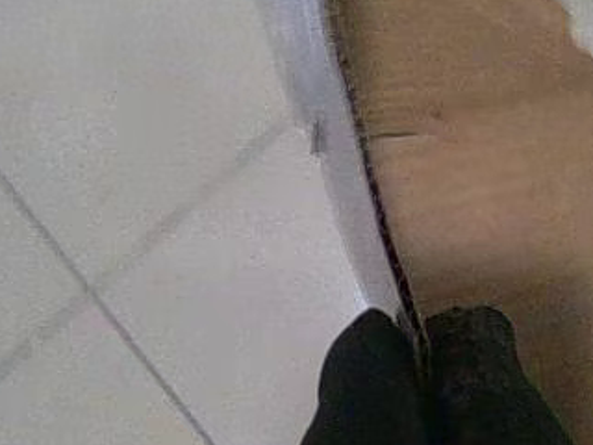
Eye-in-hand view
- Is the spot at column 25, row 332 or the spot at column 384, row 434 the nearer one?
A) the spot at column 25, row 332
B) the spot at column 384, row 434
- B) the spot at column 384, row 434
- Camera distance of the spot at column 143, row 397?
A) 98.5 cm
B) 36.3 cm
C) 22.0 cm
D) 59.8 cm
- D) 59.8 cm
- Farther one, the spot at column 110, row 280 or the spot at column 503, row 427?
A) the spot at column 503, row 427
B) the spot at column 110, row 280
- B) the spot at column 110, row 280
- Of the spot at column 69, row 371 and the spot at column 573, row 199, which lies nearer to the camera?
A) the spot at column 573, row 199
B) the spot at column 69, row 371
- A) the spot at column 573, row 199
- Quick check: how far is the spot at column 503, row 427 from the spot at column 384, row 434?
- 1.1 cm
